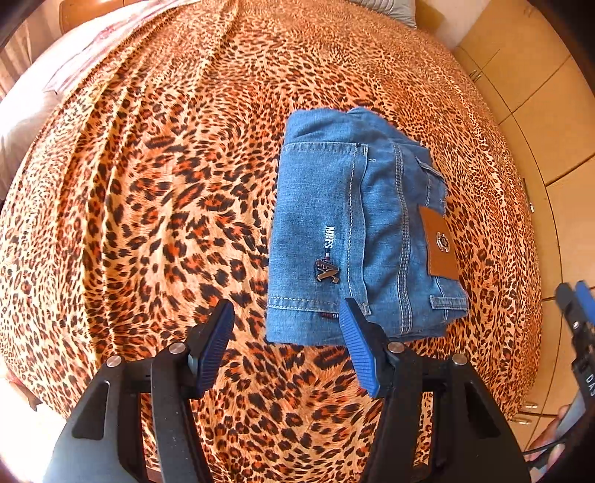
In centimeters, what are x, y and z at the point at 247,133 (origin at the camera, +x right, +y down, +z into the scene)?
(-4.8, -12.8, 24.1)

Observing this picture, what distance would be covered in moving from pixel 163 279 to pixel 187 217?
0.210ft

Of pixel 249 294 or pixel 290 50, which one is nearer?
pixel 249 294

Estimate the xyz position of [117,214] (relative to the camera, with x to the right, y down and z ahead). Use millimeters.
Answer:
(-182, -32, 192)

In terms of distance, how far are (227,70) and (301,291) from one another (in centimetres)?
34.2

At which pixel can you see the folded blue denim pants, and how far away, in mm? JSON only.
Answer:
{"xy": [334, 230], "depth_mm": 185}

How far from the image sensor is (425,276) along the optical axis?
0.182m

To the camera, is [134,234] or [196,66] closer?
[134,234]

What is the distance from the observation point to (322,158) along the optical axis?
0.201 m

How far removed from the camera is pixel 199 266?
19.4 cm

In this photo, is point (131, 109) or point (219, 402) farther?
point (131, 109)

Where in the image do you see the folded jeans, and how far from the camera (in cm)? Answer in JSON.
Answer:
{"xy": [357, 237], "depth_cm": 18.2}

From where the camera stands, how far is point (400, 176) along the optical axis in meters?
0.204

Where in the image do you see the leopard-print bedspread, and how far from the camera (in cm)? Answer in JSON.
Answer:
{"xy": [148, 208], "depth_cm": 20.2}

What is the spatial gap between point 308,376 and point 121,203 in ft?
0.843

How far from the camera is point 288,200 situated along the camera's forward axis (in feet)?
0.633

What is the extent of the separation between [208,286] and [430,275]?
7.95 inches

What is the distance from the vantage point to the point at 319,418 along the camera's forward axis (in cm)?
16.7

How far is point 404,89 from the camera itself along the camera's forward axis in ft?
1.141

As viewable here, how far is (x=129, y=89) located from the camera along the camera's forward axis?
0.767 feet
